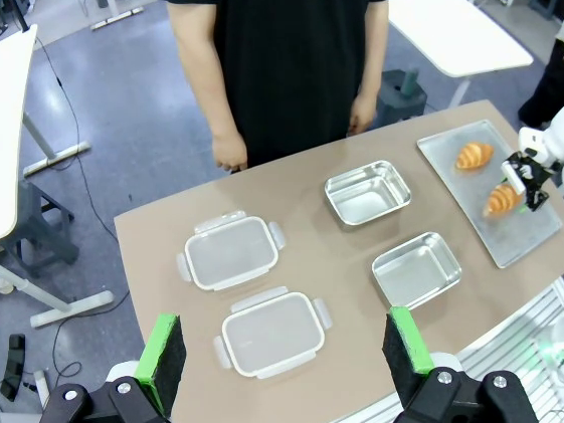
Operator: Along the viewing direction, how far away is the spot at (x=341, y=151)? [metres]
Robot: roughly 0.918 m
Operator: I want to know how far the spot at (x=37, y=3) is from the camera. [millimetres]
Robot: roughly 3148 mm
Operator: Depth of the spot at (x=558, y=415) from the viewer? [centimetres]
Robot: roughly 69.9 cm
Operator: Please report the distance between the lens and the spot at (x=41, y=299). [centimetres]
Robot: roughly 130.9 cm
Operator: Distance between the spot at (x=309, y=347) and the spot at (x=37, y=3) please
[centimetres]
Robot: roughly 476.6 cm
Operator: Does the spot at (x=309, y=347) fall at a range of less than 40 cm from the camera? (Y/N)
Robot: N
